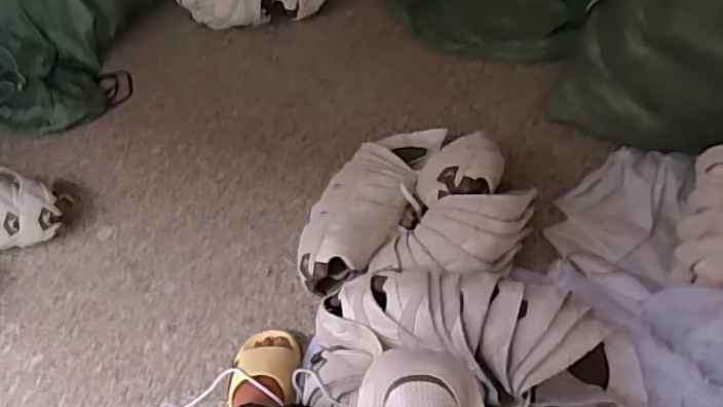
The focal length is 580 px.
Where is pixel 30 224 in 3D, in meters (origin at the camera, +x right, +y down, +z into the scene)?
(-0.624, 0.039, 1.038)

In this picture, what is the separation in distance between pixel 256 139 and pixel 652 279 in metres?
0.82

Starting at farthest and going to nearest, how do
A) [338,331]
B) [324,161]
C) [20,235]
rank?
[324,161], [20,235], [338,331]

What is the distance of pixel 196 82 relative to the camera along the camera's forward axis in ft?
4.71

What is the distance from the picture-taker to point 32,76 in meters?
1.40

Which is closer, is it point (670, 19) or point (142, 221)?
point (670, 19)

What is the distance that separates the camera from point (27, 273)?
41.68 inches

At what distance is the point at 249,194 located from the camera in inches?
47.07

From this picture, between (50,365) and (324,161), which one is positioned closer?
(50,365)

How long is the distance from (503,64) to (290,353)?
94.0cm

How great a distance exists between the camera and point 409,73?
147.3cm

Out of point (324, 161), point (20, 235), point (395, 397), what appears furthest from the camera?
point (324, 161)

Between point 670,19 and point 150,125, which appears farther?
point 150,125

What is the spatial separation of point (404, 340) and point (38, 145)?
39.37 inches

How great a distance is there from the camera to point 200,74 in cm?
146.3

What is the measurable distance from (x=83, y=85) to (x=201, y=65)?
11.69 inches

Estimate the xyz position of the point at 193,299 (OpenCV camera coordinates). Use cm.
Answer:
(-30.5, 17.4, 102.2)

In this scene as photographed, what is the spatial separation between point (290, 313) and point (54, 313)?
429mm

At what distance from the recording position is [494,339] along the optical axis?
0.80m

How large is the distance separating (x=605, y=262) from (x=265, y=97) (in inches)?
32.56

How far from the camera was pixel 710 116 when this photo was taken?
3.382ft

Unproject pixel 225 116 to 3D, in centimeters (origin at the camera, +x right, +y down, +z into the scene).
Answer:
(-32.4, -20.4, 135.5)

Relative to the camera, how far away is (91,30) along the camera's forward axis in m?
1.44
